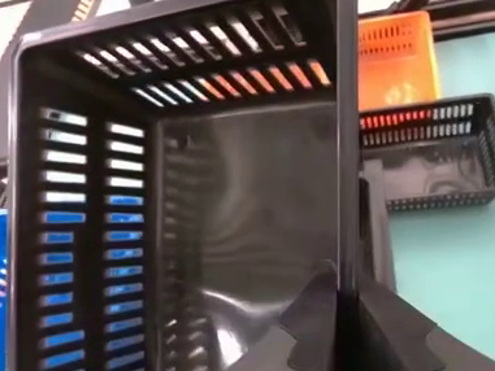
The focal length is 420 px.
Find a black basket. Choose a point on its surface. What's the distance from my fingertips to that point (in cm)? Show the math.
Where the fingertips would meet: at (342, 289), depth: about 11.0 cm
Black basket: at (437, 142), depth: about 46.1 cm
Ahead = object depth - fingertip depth = 46.1 - 11.0 = 35.1 cm
Right of the fingertips: about 13.6 cm
Down from the fingertips: about -10.1 cm
Distance = sqrt(ahead^2 + right^2 + down^2) = sqrt(35.1^2 + 13.6^2 + (-10.1)^2) = 39.0 cm
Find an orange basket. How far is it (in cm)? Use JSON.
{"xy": [396, 55], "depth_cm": 54.2}
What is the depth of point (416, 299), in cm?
38.9
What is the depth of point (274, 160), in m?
0.16
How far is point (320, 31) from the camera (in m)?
0.13
